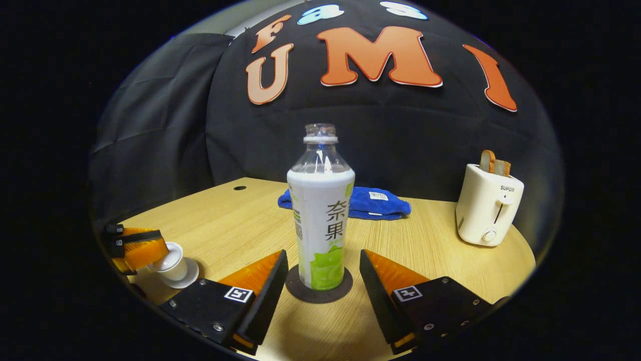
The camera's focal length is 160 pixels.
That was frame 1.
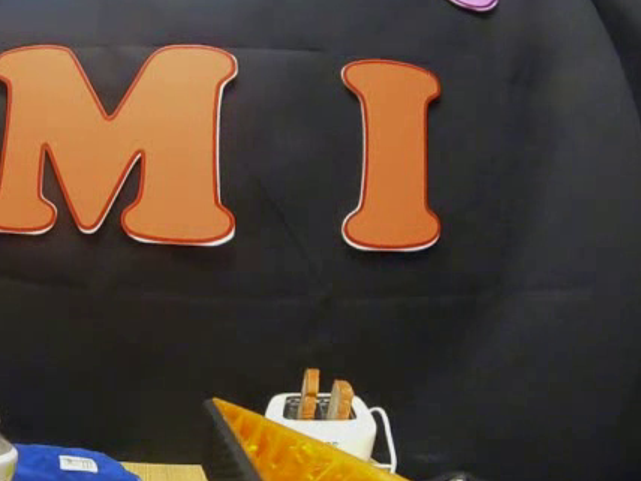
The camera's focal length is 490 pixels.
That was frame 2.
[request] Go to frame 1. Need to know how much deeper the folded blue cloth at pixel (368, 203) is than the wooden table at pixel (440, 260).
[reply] 195 mm
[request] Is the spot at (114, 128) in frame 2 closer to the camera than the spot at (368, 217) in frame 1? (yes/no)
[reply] no
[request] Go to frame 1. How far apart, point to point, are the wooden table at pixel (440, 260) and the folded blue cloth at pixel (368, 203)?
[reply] 244 mm
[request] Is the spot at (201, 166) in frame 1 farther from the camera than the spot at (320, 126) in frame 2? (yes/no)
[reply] yes
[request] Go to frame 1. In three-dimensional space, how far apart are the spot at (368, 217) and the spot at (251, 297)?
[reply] 345 mm
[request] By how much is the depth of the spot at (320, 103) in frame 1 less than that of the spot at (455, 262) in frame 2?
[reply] 208 mm
